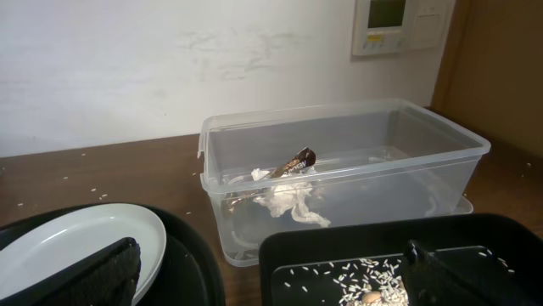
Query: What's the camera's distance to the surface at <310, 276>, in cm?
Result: about 28.4cm
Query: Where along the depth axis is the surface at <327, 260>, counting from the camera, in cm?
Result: about 29.8cm
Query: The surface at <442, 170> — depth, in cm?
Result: about 31.2cm
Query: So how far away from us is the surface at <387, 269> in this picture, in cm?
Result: about 28.5cm
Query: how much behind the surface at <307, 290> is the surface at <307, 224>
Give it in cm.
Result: about 4.3cm
